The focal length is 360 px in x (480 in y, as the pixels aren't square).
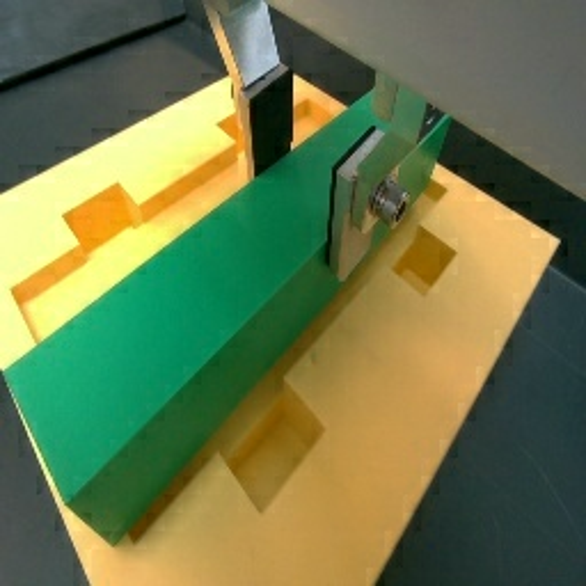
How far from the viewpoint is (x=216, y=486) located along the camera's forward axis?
0.121m

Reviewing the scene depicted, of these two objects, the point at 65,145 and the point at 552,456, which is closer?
the point at 552,456

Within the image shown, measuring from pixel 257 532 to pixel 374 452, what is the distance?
1.80 inches

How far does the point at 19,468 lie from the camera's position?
0.570ft

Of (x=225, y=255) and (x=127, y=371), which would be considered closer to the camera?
(x=127, y=371)

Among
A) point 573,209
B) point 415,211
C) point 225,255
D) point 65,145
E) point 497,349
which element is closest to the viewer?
point 225,255

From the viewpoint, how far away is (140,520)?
0.375 ft

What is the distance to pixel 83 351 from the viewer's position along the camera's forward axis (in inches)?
3.91

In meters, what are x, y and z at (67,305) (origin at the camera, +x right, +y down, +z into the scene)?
(-0.104, 0.005, 0.169)

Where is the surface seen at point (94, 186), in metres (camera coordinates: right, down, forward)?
(-0.108, -0.045, 0.201)

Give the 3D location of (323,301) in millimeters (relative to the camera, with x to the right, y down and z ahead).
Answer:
(16, 3, 155)

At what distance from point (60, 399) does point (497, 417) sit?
206mm

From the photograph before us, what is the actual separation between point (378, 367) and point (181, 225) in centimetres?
12.1

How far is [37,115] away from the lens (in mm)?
337

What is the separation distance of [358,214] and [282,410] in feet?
0.237

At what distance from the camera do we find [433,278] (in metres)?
0.197

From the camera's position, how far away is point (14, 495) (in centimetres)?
16.7

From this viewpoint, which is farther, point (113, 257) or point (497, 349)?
point (113, 257)

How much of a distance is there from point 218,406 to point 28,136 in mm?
321

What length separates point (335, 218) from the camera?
0.386 ft

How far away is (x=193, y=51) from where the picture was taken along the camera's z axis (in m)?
0.416

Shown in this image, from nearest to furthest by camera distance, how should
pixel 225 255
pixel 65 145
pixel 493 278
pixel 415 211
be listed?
pixel 225 255
pixel 493 278
pixel 415 211
pixel 65 145

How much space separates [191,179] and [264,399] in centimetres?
11.7
